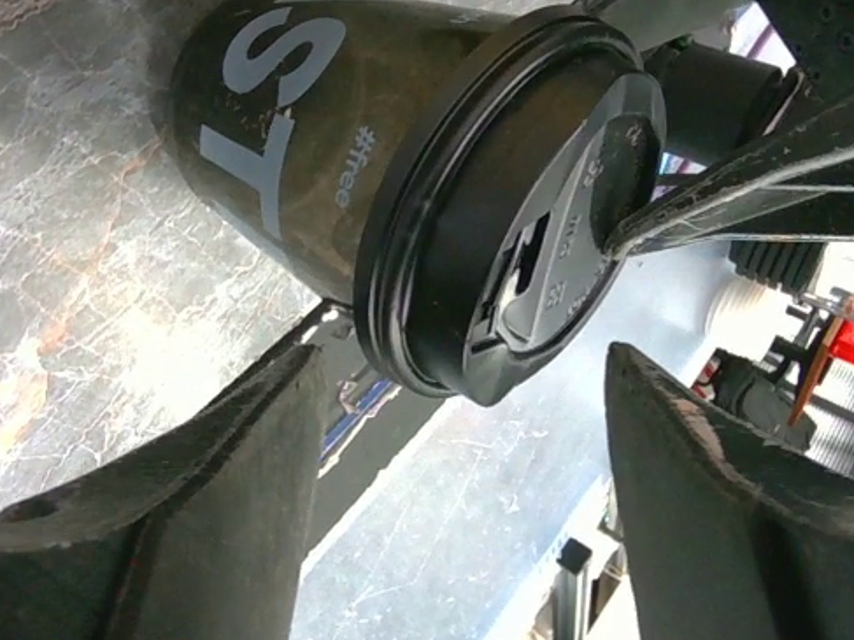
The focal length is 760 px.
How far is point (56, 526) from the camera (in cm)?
6.5
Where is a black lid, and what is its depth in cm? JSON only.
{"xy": [488, 269], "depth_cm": 13.1}
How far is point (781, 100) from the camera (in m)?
0.39
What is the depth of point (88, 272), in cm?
19.4
